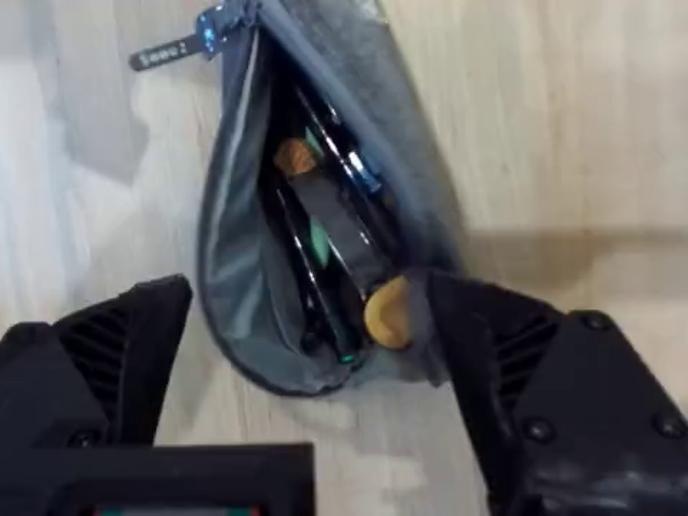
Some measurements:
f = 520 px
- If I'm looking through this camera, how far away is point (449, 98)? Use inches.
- Around 10.8in.
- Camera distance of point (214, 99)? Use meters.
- Close to 0.304m.
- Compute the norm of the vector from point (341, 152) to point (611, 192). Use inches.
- That's roughly 5.2in.
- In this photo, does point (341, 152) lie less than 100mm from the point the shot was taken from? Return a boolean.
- False
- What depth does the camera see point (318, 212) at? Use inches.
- It's about 10.2in away.
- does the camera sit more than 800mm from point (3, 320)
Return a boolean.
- False
